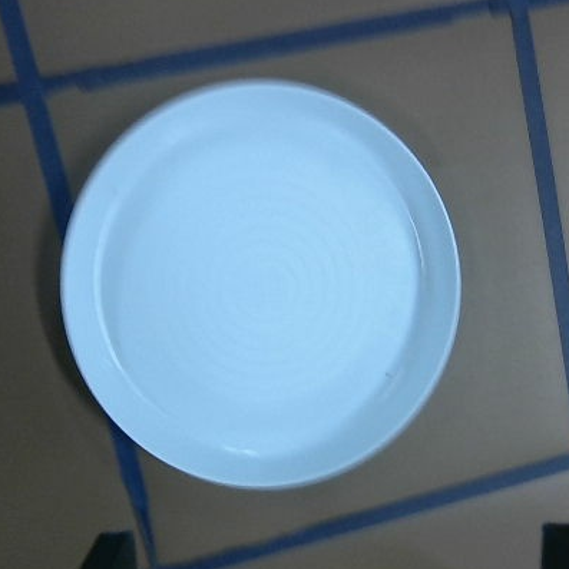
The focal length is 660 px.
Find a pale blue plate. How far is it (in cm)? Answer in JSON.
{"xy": [261, 281], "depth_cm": 32.6}
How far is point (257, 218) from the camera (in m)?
0.321
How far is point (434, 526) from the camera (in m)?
0.358
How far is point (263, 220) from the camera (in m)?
0.322
